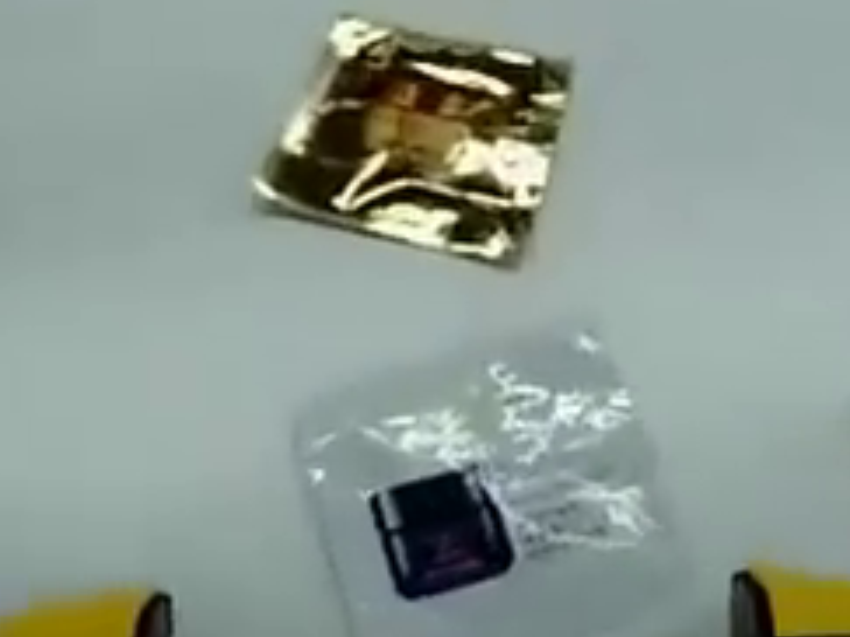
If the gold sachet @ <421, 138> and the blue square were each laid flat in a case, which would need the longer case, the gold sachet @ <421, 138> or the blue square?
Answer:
the gold sachet
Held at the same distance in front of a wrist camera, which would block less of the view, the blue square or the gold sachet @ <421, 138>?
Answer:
the blue square
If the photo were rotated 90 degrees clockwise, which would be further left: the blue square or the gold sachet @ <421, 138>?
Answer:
the blue square
